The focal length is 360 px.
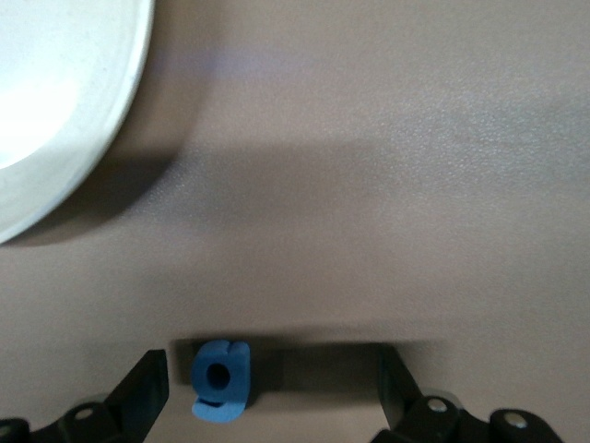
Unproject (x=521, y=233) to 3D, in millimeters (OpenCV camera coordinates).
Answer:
(86, 4, 135)

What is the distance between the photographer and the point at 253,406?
15.3 centimetres

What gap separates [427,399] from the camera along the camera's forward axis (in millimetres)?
108

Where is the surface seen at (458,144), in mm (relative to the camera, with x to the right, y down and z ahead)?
(60, -29, 131)

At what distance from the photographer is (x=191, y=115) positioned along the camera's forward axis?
0.135 metres

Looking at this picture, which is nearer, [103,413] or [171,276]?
[103,413]

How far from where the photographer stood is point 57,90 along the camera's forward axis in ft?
0.429

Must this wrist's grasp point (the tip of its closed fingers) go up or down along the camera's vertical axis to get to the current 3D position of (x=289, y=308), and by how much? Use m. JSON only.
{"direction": "up", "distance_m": 0.025}

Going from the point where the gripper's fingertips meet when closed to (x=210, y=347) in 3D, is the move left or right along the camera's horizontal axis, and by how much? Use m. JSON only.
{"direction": "left", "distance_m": 0.025}

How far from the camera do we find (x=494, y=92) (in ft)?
0.419

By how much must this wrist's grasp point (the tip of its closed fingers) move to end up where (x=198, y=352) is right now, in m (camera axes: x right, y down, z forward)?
(-0.029, -0.007, -0.019)

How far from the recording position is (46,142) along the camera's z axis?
0.436 feet

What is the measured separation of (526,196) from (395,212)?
1.93 inches

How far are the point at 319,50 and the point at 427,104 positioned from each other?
0.145ft

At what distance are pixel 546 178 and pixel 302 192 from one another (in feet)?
0.298

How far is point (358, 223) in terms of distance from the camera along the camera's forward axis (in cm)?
13.8

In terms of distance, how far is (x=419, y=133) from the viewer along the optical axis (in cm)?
13.2

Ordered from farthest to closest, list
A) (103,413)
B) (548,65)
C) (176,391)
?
(176,391) > (548,65) > (103,413)

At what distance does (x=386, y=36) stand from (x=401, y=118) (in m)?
0.029

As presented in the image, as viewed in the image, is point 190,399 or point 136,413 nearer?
point 136,413

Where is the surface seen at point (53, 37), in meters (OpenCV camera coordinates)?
(-0.087, -0.067, 0.127)

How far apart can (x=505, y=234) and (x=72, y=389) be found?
0.636 ft

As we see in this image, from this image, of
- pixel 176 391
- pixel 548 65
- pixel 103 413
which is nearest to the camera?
pixel 103 413

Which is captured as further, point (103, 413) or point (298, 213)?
point (298, 213)

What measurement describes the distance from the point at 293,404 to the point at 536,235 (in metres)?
0.119

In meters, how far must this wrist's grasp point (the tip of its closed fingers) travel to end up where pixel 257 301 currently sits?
0.034

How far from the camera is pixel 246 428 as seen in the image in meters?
0.155
